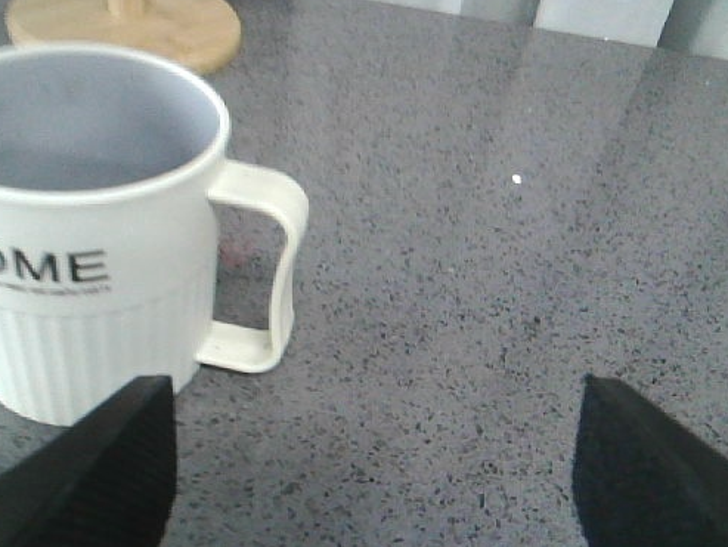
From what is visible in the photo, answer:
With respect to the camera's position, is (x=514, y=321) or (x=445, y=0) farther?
(x=445, y=0)

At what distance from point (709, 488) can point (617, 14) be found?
0.52 metres

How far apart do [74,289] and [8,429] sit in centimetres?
7.2

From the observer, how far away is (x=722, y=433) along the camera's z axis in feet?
0.91

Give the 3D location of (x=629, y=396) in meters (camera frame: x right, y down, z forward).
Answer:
(0.039, 0.018, 0.106)

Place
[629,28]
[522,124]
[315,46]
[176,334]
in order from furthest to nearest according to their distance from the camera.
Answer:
[629,28], [315,46], [522,124], [176,334]

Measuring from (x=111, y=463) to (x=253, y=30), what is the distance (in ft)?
1.40

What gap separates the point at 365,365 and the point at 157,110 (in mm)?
118

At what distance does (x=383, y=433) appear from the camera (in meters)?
0.26

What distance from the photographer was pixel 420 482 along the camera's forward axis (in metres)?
0.24

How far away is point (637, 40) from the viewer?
54.6 centimetres

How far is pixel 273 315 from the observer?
0.23 metres

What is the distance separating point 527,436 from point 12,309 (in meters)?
0.17

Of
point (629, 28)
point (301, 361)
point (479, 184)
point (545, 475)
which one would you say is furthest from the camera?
point (629, 28)

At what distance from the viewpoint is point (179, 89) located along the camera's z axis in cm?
23.0

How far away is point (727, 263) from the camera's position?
1.176 ft

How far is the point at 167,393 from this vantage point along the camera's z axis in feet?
0.36

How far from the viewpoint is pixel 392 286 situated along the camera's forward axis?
0.31 m

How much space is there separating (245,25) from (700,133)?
30.1cm

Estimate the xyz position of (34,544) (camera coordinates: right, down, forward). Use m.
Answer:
(-0.032, 0.026, 0.072)

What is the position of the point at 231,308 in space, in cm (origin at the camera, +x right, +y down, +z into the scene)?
(-5.3, 1.4, 29.0)

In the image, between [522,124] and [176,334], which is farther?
[522,124]

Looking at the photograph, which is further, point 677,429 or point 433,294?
point 433,294
